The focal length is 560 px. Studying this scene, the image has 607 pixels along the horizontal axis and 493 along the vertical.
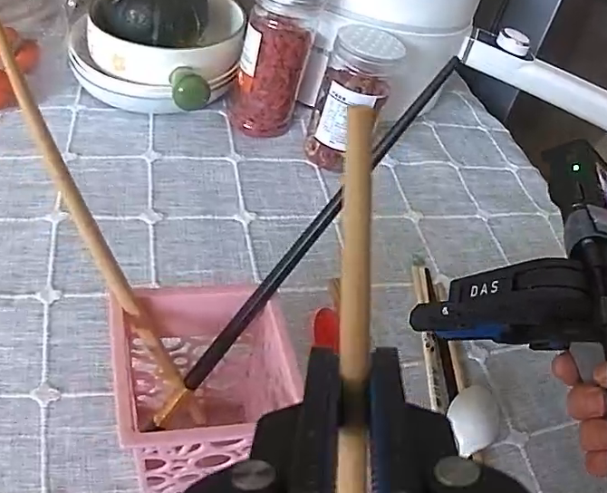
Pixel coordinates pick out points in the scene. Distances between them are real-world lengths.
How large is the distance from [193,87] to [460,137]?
0.983 ft

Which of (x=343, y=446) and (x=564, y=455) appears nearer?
(x=343, y=446)

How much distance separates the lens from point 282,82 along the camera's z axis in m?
0.467

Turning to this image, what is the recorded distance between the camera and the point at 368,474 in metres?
0.117

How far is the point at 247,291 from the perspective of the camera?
0.845 feet

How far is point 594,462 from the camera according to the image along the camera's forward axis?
226 mm

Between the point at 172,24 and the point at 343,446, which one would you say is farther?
the point at 172,24

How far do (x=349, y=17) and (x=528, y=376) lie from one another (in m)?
0.332

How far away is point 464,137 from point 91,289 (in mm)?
415

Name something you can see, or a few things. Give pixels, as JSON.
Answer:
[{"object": "black chopstick", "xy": [321, 224]}, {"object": "pink basket", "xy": [215, 389]}]

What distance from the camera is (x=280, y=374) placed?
238 mm

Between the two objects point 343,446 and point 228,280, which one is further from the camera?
point 228,280

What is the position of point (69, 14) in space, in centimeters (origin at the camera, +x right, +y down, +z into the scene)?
(-23.7, -22.6, 48.5)

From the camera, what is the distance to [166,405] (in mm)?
252

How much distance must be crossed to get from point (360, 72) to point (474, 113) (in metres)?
0.250

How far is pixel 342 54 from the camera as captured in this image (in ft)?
1.389

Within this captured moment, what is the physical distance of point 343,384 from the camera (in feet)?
0.387

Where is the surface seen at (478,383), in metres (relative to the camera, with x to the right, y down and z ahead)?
(0.120, 0.096, 0.366)
